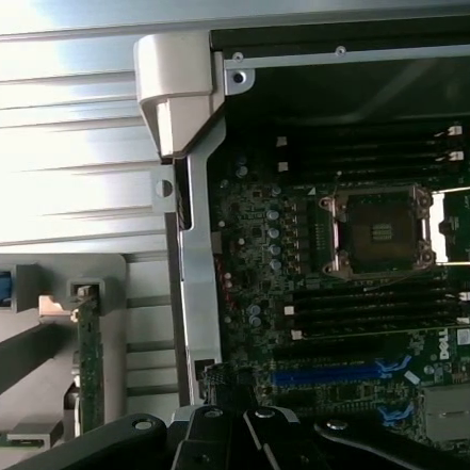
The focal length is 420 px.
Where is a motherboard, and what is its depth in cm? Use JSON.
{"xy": [381, 256], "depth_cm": 35.2}
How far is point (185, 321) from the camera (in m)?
0.203
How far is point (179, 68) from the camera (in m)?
0.199
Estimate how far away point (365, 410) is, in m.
0.358
